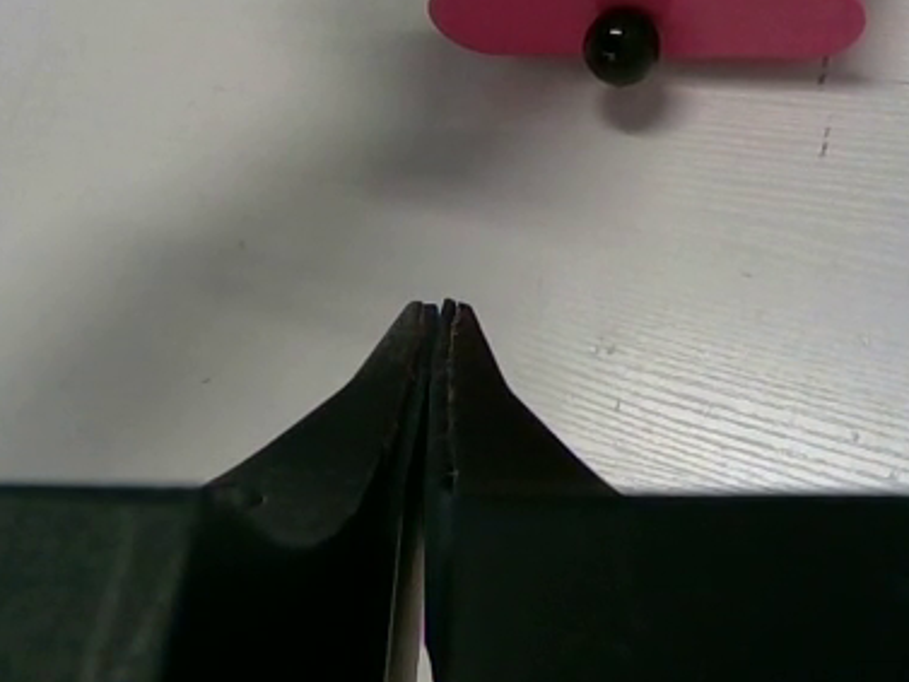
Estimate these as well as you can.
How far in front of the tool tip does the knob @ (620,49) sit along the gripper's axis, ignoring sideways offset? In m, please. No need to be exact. Approximately 0.20 m
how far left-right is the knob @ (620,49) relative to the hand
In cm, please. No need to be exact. Right: 6 cm
